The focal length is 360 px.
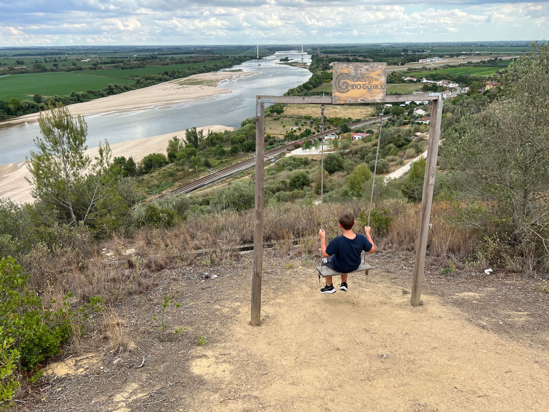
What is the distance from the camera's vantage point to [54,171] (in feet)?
37.2

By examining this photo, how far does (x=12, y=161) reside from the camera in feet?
112

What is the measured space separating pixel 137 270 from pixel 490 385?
16.2 ft

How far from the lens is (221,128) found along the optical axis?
50375mm

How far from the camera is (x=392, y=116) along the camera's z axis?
57.7 metres

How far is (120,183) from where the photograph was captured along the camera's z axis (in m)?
16.1

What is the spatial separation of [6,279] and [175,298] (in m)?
2.06

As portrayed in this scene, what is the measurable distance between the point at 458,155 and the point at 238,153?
38.3 m

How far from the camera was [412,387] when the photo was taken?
3404 millimetres

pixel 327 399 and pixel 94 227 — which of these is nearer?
pixel 327 399

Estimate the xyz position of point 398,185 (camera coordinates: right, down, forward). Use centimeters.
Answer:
(611, -101, 1769)

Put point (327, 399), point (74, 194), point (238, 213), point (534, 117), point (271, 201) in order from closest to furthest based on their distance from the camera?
point (327, 399) → point (534, 117) → point (238, 213) → point (74, 194) → point (271, 201)

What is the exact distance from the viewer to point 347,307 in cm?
488

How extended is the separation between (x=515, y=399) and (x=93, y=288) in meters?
5.17

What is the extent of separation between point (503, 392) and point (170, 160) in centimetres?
3988

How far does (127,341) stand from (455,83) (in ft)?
251

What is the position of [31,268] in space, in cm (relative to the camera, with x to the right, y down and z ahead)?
(-392, 100, 579)

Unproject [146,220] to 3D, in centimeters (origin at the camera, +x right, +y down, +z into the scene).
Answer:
(-353, 41, 989)

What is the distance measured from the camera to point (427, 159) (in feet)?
15.9

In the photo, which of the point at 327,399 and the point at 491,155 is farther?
the point at 491,155

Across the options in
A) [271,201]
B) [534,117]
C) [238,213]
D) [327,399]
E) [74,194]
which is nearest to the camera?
[327,399]

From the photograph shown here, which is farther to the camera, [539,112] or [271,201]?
[271,201]

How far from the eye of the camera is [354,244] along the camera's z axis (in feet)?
15.2
